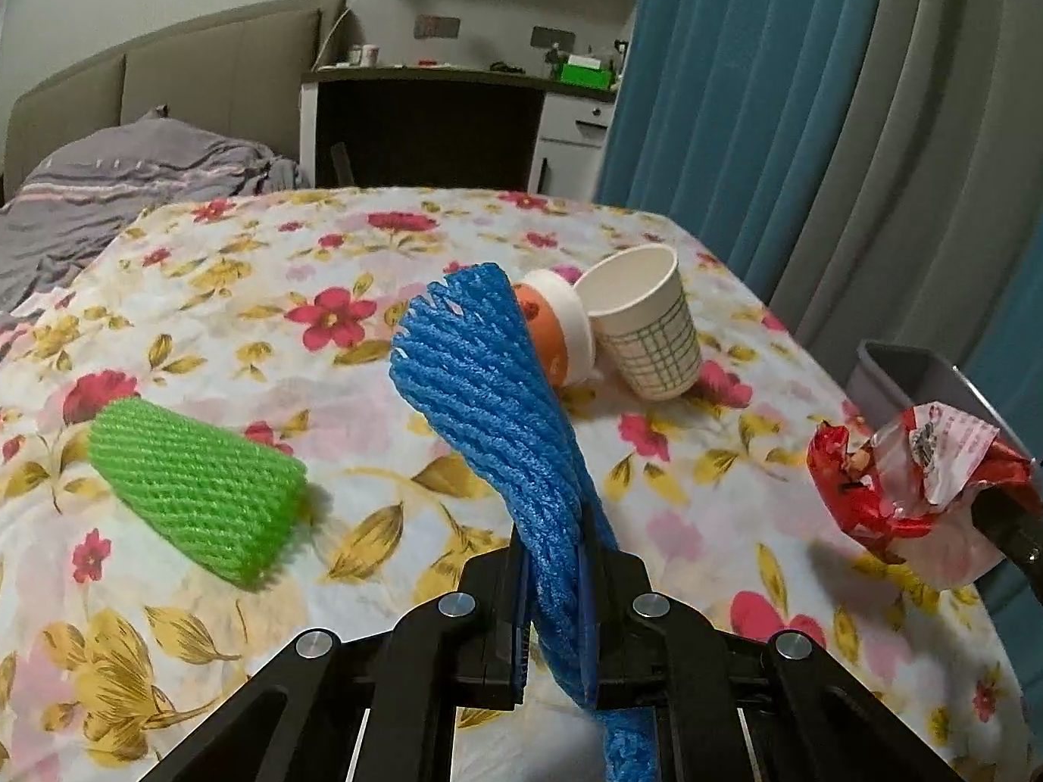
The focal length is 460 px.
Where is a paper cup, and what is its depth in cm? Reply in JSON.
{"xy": [645, 317], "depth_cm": 23.7}
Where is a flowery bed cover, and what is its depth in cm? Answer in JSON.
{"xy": [254, 313], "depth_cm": 28.8}
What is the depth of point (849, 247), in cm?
47.7
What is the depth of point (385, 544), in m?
0.18
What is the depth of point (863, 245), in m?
0.47
